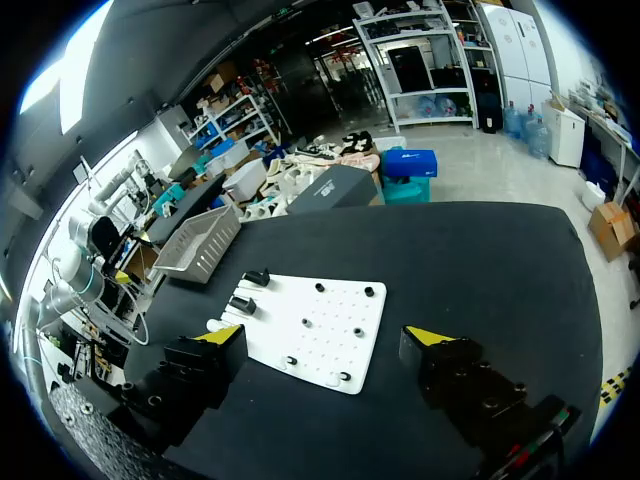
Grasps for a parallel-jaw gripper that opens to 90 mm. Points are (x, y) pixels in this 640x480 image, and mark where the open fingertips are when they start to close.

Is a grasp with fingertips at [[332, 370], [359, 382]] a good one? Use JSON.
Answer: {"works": true}

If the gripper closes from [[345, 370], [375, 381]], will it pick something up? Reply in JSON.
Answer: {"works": false, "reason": "slips"}

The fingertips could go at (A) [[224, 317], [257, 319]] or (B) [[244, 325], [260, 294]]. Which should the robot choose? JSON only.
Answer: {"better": "B", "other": "slips"}

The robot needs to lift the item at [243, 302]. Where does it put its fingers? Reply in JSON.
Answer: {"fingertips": [[241, 295], [255, 321]]}

